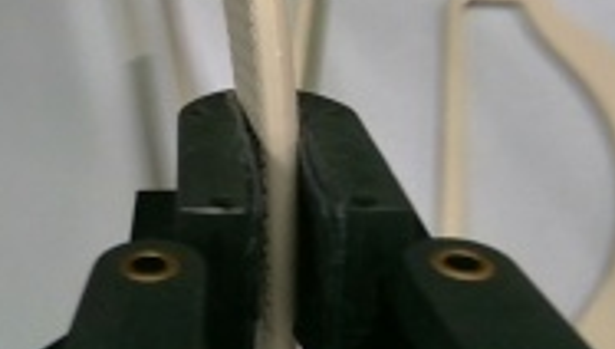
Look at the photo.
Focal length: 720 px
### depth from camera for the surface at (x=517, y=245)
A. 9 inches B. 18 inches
A

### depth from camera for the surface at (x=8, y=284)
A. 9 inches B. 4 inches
A

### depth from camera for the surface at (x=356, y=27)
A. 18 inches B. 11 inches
B

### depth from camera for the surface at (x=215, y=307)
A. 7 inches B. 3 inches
B

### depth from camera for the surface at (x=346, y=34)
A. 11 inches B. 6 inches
A

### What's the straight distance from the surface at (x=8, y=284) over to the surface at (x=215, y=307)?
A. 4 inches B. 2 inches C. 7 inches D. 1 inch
C

